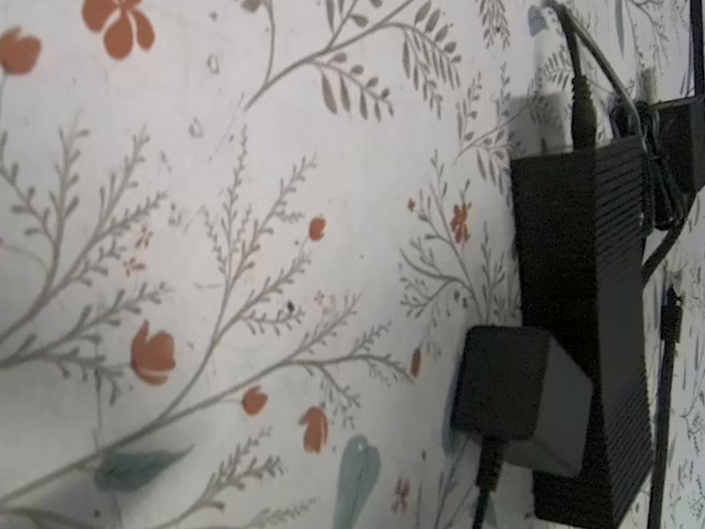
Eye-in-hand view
Straight-line distance, the surface at 453,474 to the surface at 538,151: 0.133 m.
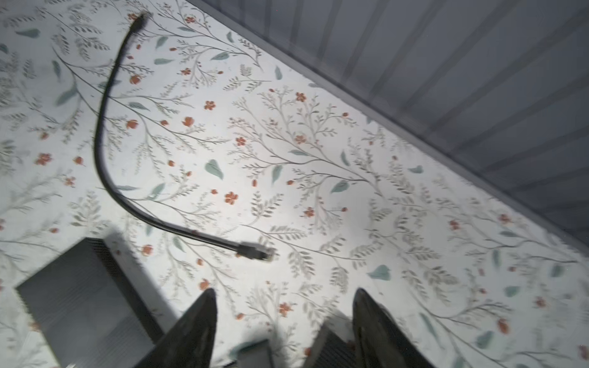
Straight-line distance, the surface at 497,67 to the surface at 422,166: 0.142 m.
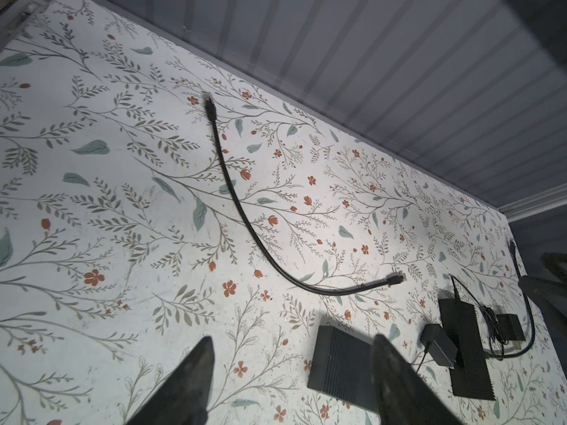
Straight-line distance, the surface at 55,64 to the surface at 380,217: 0.510 m.
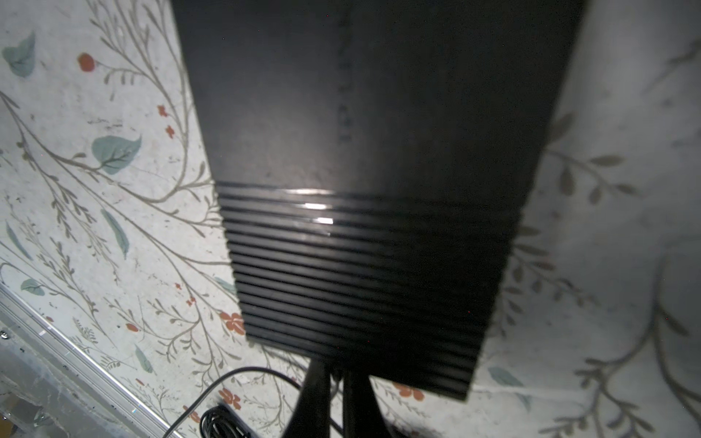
Straight-line distance, the surface at 597,230 to the surface at 79,16: 0.166 m.
